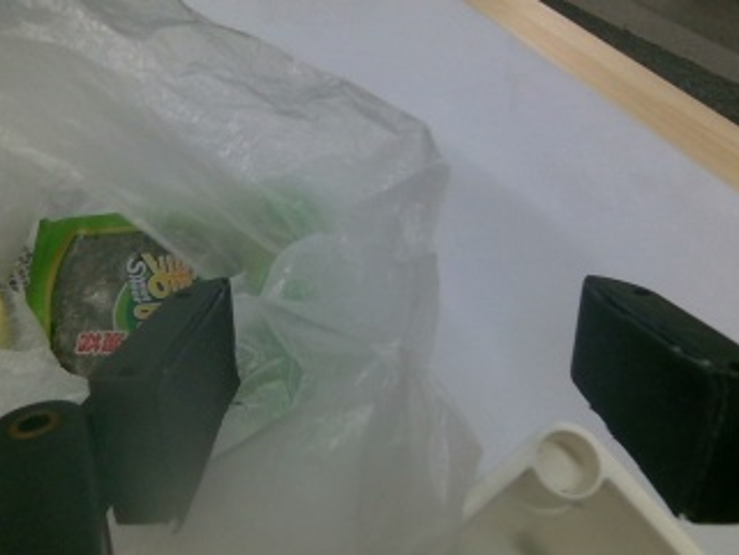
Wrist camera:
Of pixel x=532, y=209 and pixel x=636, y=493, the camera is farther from pixel x=532, y=209.
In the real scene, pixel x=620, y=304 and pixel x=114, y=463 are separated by 3.3 inches, point to point.
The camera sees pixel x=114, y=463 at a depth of 2.6 inches.
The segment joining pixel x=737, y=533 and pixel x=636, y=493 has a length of 4.4 inches.
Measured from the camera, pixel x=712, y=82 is 54.8 inches away.
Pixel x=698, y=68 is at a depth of 55.6 inches.
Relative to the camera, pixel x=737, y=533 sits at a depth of 7.6 inches.
